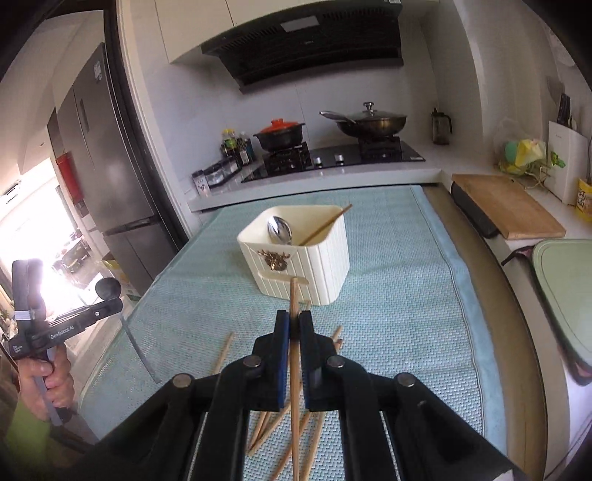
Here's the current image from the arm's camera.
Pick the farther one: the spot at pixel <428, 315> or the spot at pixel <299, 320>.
the spot at pixel <428, 315>
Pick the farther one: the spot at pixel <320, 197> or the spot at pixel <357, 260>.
the spot at pixel <320, 197>
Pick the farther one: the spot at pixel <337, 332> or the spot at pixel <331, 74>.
the spot at pixel <331, 74>
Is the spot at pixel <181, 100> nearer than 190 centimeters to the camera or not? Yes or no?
yes
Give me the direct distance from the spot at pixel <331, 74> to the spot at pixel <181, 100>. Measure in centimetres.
~79.7 centimeters
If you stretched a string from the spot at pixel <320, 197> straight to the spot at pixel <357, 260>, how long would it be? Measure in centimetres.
~34.9 centimeters
